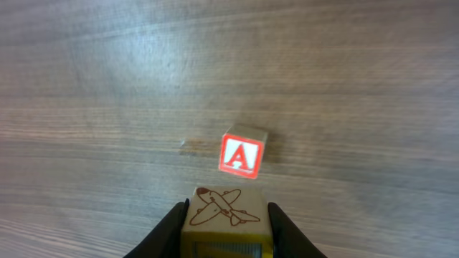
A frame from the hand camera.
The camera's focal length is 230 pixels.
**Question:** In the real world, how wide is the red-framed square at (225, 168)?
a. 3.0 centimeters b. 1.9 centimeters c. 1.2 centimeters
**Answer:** a. 3.0 centimeters

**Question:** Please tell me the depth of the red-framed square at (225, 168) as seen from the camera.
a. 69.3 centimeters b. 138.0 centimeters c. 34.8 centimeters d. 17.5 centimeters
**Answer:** d. 17.5 centimeters

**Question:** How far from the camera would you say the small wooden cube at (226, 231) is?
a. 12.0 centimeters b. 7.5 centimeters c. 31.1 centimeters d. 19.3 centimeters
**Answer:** b. 7.5 centimeters

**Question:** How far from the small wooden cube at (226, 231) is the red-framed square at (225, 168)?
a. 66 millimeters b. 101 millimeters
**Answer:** b. 101 millimeters

